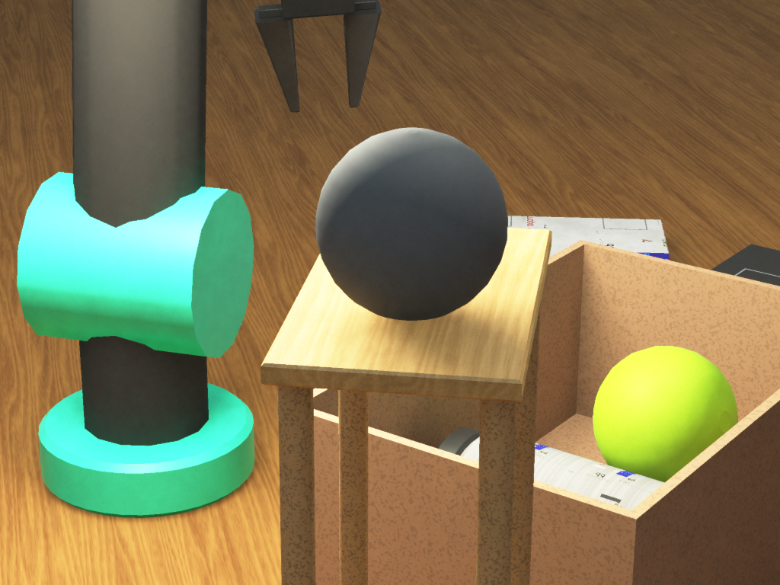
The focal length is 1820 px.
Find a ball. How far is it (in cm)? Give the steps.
Pixel: (411, 224)
Endpoints: (412, 128), (412, 320)
Apparent size = 320 − 128 = 192 px
Actual size ≈ 6.5 cm
Distance = focal length × actual size / apparent size = 1820 × 6.5 / 192 = 61.6 cm
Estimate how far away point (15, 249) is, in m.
1.47
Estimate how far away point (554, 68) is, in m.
2.00
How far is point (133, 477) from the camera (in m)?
1.04
